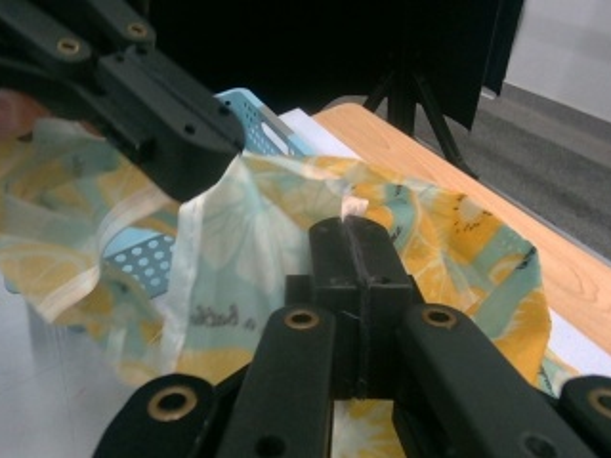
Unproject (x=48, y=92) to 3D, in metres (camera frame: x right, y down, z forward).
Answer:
(-0.064, -0.034, 0.103)

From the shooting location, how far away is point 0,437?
333 mm

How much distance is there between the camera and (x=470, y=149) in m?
1.554

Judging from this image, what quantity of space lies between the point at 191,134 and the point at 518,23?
1.872 m

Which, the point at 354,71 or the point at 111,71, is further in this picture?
the point at 354,71

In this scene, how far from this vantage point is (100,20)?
0.386 feet

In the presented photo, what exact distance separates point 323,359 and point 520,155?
1654mm

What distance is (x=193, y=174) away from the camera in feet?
0.338

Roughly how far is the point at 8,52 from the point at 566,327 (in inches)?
15.70

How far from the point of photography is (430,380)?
6.0 cm

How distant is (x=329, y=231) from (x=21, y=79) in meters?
0.085

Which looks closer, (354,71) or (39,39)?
(39,39)

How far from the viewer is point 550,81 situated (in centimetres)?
157.5

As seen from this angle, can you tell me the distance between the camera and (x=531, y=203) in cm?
132.5

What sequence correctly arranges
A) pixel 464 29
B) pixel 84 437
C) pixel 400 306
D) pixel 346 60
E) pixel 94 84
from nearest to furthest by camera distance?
pixel 400 306, pixel 94 84, pixel 84 437, pixel 464 29, pixel 346 60

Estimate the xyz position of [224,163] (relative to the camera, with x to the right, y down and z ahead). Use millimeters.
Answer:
(-20, -16, 103)

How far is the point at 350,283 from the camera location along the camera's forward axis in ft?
0.275

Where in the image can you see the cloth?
(464,249)
